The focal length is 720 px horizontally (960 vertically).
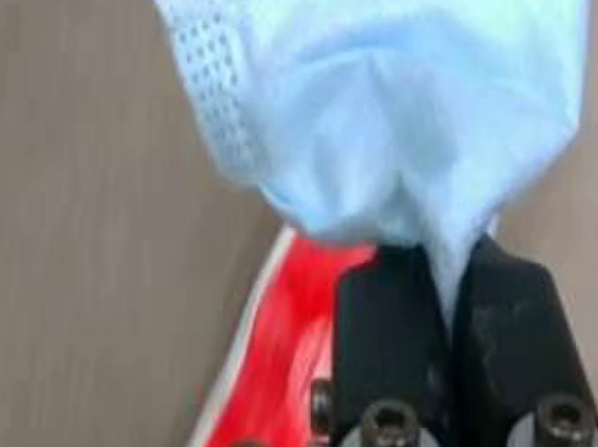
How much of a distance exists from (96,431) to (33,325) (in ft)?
0.153

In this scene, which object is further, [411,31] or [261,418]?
[261,418]

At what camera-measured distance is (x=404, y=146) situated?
11.2 centimetres

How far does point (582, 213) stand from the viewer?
0.524 meters

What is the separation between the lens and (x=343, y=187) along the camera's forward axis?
11.6cm

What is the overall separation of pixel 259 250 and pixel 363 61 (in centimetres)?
28.7

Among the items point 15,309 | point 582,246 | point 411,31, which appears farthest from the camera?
point 582,246

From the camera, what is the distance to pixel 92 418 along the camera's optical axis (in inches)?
13.51

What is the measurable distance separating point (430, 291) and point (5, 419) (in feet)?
0.872

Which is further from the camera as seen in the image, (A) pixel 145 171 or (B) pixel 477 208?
(A) pixel 145 171

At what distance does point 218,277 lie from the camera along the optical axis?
0.381 meters

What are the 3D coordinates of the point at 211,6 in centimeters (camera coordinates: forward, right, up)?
(11.0, -1.3, 2.4)

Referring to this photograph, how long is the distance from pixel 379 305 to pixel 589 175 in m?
0.470

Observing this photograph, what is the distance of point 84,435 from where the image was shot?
341mm

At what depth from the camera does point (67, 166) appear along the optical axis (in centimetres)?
35.2

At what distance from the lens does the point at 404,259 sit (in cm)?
12.0

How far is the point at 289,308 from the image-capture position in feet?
1.223

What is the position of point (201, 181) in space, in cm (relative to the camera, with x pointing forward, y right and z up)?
(38.3, -5.0, 1.6)

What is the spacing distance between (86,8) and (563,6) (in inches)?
11.83

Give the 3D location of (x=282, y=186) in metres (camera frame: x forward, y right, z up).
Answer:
(0.118, -0.003, 0.004)

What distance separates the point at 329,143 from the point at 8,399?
0.855 ft

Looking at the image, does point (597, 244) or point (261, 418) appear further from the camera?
point (597, 244)

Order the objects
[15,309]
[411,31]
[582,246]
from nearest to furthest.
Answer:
1. [411,31]
2. [15,309]
3. [582,246]
